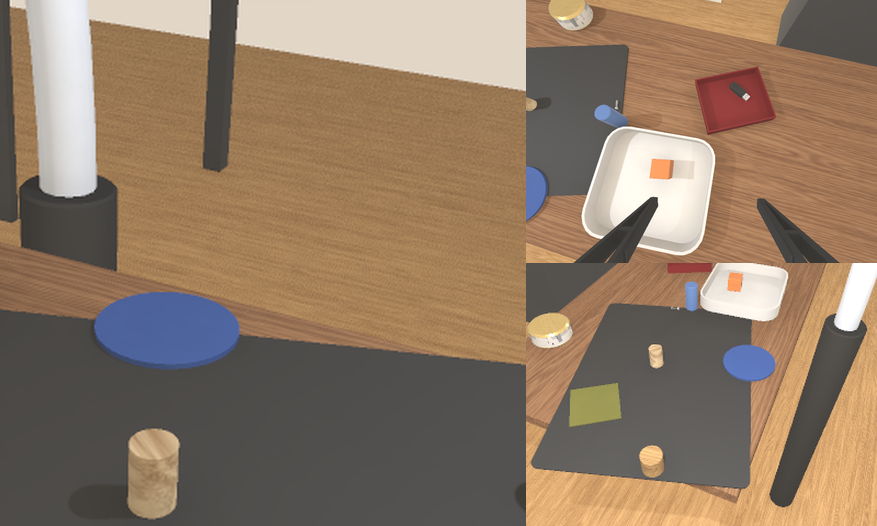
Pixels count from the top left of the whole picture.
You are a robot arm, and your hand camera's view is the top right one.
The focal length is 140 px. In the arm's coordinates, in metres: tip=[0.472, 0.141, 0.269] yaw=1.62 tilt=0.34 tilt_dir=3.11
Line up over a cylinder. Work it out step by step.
Cylinder: at (610, 116)
Spot straight below the gripper: (704, 177)
Error right in the image ≈ -0.162 m
Error up in the image ≈ 0.104 m
Image right, in the arm's axes = (cos(yaw), sin(yaw)) = (cos(1.62), sin(1.62)) = (-0.049, 0.999)
Image up, in the arm's axes = (-sin(yaw), cos(yaw)) = (-0.999, -0.049)
Move = error right × image right + error up × image up = -0.162 × (-0.049, 0.999) + 0.104 × (-0.999, -0.049) = (-0.096, -0.167) m
Target = tip + move = (0.472, 0.141) + (-0.096, -0.167) = (0.376, -0.026) m
Distance to move = √((-0.096)² + (-0.167)²) = 0.193 m
Lined up to begin with (within 0.02 m)? 0.193 ≥ 0.02, so no
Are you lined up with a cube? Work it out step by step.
Cube: at (661, 169)
Spot straight below the gripper: (704, 177)
Error right in the image ≈ -0.073 m
Error up in the image ≈ 0.016 m
Image right, in the arm's axes = (cos(yaw), sin(yaw)) = (cos(1.62), sin(1.62)) = (-0.049, 0.999)
Image up, in the arm's axes = (-sin(yaw), cos(yaw)) = (-0.999, -0.049)
Move = error right × image right + error up × image up = -0.073 × (-0.049, 0.999) + 0.016 × (-0.999, -0.049) = (-0.012, -0.074) m
Target = tip + move = (0.472, 0.141) + (-0.012, -0.074) = (0.460, 0.067) m
Distance to move = √((-0.012)² + (-0.074)²) = 0.075 m
Lined up (within 0.02 m)? 0.075 ≥ 0.02, so no
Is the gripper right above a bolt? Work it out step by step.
Bolt: at (616, 105)
Spot straight below the gripper: (704, 177)
Error right in the image ≈ -0.188 m
Error up in the image ≈ 0.147 m
Image right, in the arm's axes = (cos(yaw), sin(yaw)) = (cos(1.62), sin(1.62)) = (-0.049, 0.999)
Image up, in the arm's axes = (-sin(yaw), cos(yaw)) = (-0.999, -0.049)
Move = error right × image right + error up × image up = -0.188 × (-0.049, 0.999) + 0.147 × (-0.999, -0.049) = (-0.138, -0.195) m
Target = tip + move = (0.472, 0.141) + (-0.138, -0.195) = (0.334, -0.054) m
Distance to move = √((-0.138)² + (-0.195)²) = 0.239 m
Lined up (within 0.02 m)? 0.239 ≥ 0.02, so no
